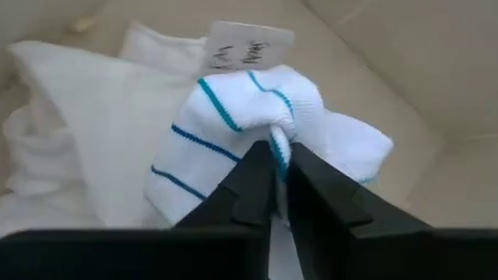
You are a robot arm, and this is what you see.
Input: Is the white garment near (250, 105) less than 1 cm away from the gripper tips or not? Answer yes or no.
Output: no
